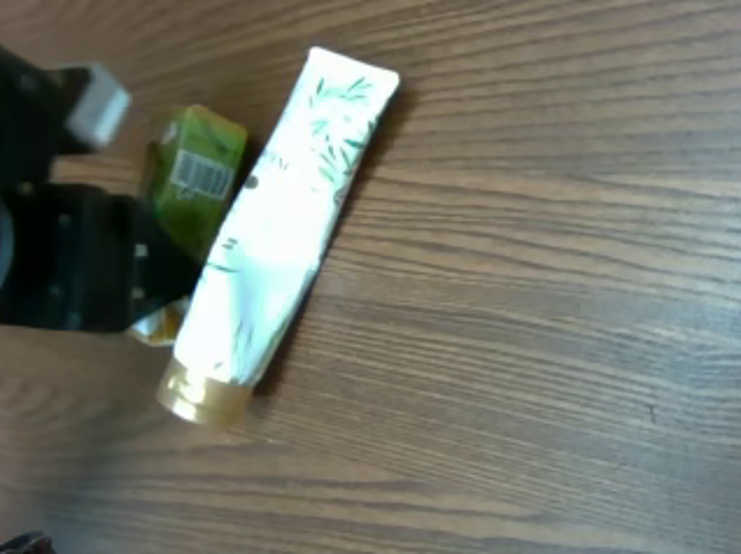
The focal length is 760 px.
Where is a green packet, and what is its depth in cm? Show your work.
Pixel: (194, 159)
Edges: (170, 232), (209, 113)
Size in the image = sqrt((209 - 170)**2 + (232 - 113)**2) = 125 px
True size ~ 7.0 cm
Distance = focal length * true size / size in the image = 760 * 7.0 / 125 = 42.6 cm
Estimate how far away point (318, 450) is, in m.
0.428
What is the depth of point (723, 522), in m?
0.327
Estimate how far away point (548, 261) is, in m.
0.368
